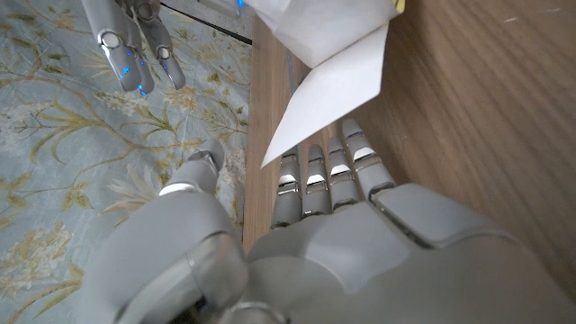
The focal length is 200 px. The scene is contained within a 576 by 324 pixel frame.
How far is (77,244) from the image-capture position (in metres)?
0.321

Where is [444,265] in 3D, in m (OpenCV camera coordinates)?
(0.040, 0.022, 0.050)

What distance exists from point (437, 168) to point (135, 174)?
1.639 feet

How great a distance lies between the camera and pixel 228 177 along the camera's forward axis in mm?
527

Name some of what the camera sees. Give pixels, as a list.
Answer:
- white backing (333, 67)

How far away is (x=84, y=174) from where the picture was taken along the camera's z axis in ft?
1.220

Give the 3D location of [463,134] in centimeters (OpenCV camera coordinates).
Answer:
(12.4, -2.1, 13.8)

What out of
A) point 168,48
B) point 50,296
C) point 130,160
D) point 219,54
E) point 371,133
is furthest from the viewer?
point 219,54

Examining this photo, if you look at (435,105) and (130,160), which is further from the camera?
(130,160)

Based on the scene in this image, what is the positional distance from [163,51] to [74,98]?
1.417 feet

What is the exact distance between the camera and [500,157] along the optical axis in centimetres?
12.0

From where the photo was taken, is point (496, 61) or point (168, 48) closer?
point (496, 61)

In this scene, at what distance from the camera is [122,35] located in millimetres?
139

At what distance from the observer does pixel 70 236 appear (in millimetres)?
323

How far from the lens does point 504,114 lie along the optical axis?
0.401 feet

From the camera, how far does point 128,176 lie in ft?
1.327

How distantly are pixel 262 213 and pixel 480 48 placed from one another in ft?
1.209

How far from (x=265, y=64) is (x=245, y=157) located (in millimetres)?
266
